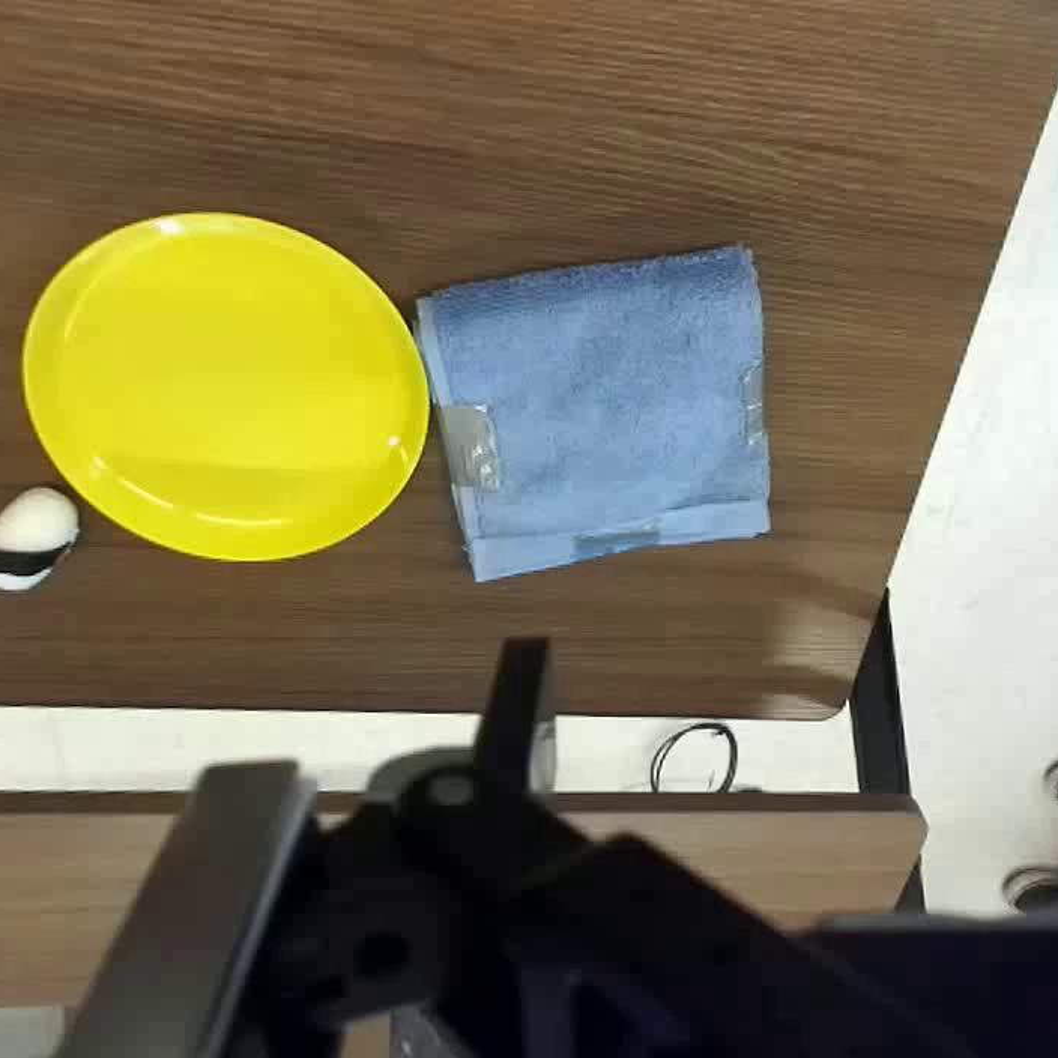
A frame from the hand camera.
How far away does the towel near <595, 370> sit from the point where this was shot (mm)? Estimated at 551 mm.
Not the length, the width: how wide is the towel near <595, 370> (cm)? I'd say 16.6 cm.
